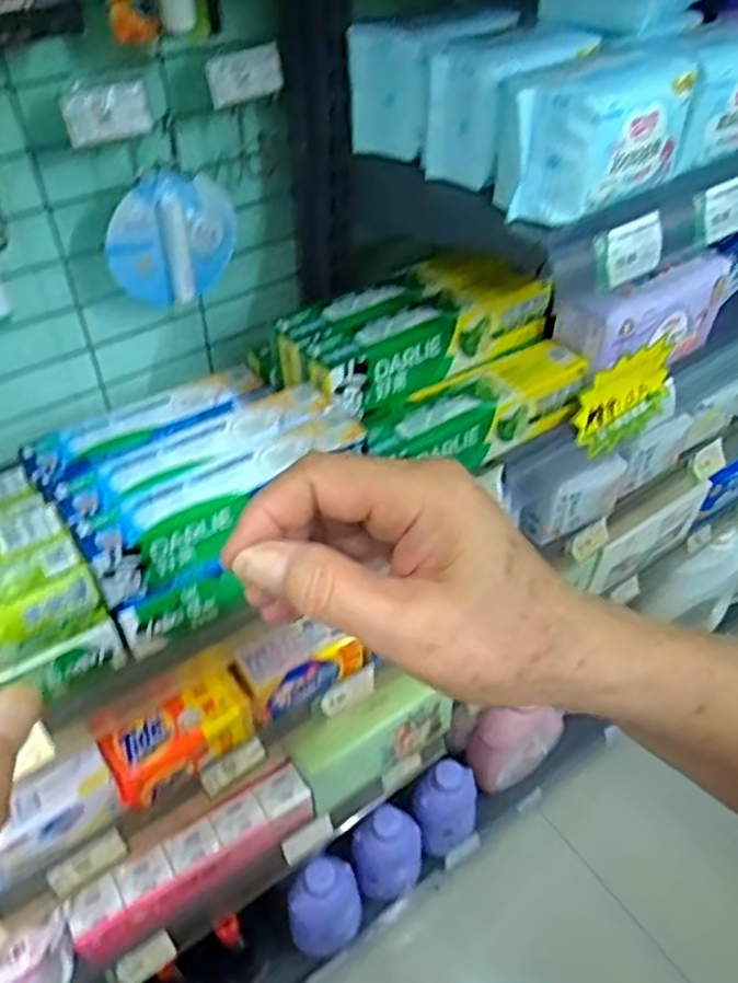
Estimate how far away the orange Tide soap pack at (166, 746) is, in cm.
61.8
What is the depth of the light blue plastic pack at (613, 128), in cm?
49.6
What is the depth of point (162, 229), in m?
0.582
